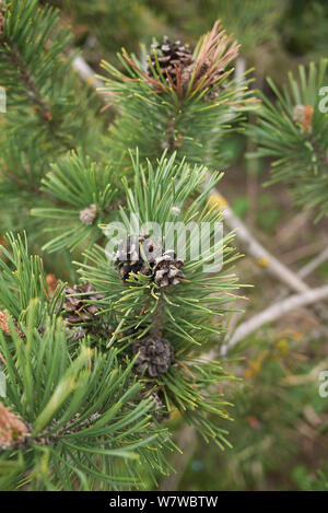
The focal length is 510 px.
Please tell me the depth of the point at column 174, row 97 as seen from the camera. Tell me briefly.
Somewhere near 0.370 metres.
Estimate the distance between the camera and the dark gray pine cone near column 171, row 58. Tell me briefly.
Approximately 0.378 metres.
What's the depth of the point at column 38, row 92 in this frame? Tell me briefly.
Approximately 0.449 metres.
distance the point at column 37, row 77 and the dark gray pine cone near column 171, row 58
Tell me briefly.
The distance is about 0.130 metres.
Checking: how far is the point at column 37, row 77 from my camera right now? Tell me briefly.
Around 0.438 metres.
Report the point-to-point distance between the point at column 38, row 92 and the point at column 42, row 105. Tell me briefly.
Around 0.012 metres.
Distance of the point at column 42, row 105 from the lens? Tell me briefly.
About 0.456 metres from the camera.
